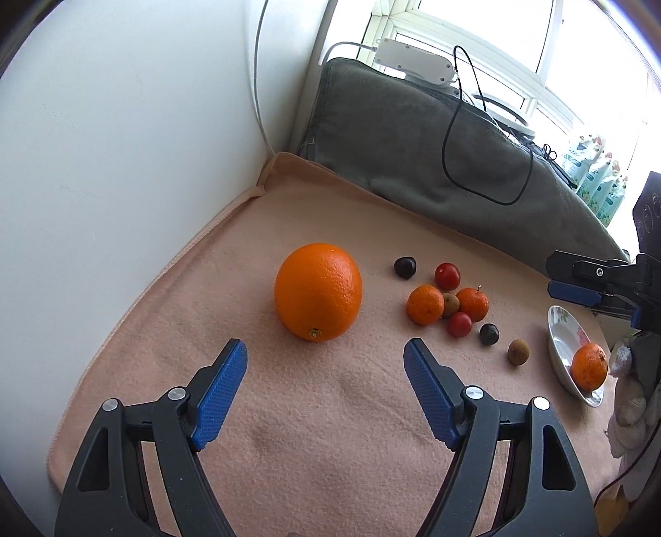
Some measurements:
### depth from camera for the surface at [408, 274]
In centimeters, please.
26.8 cm

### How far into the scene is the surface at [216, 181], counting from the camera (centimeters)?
21.7 cm

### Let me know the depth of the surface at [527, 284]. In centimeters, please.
34.4 cm

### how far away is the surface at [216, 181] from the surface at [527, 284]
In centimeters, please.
48.8 cm

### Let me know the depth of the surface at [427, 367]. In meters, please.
0.089 m

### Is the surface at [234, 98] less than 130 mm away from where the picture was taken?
no

